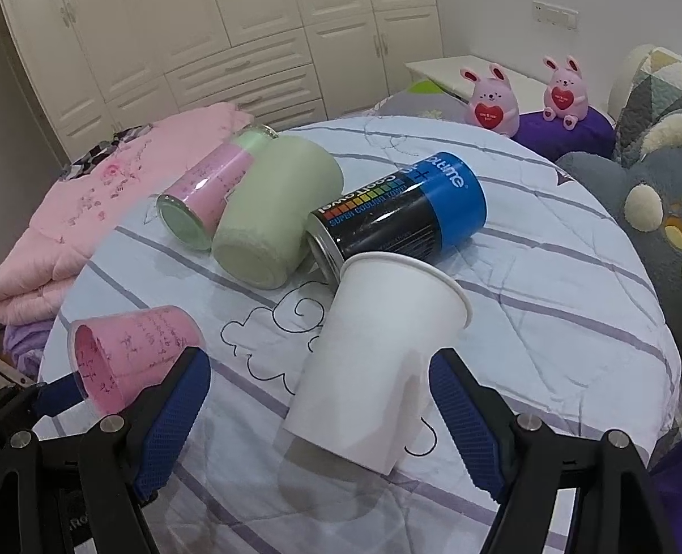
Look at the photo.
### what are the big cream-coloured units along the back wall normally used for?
storing clothes and other belongings

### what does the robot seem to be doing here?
it seems to be reaching in to grab the white cup on the table.

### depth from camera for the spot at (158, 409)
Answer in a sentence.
It's 7.6 centimeters away.

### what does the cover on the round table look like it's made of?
thin, wrinkled fabric or plastic

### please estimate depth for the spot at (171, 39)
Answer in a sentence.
It's roughly 135.2 centimeters from the lens.

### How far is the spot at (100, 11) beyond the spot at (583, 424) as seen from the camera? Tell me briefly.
by 94.6 centimeters

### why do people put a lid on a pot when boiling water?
it traps the heat so the water boils faster.

